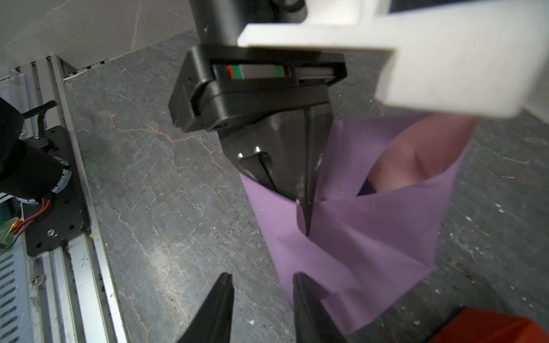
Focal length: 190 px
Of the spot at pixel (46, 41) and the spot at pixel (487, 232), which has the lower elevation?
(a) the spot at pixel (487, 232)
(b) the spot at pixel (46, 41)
a
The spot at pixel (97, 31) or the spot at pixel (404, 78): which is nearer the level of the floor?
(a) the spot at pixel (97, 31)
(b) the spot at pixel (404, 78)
a
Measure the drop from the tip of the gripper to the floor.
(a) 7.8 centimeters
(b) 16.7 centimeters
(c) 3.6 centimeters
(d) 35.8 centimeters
b
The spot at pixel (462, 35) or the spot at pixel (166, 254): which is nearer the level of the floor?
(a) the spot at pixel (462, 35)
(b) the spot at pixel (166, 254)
b
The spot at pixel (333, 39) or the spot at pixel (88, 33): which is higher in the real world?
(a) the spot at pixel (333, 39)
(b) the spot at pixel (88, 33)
a
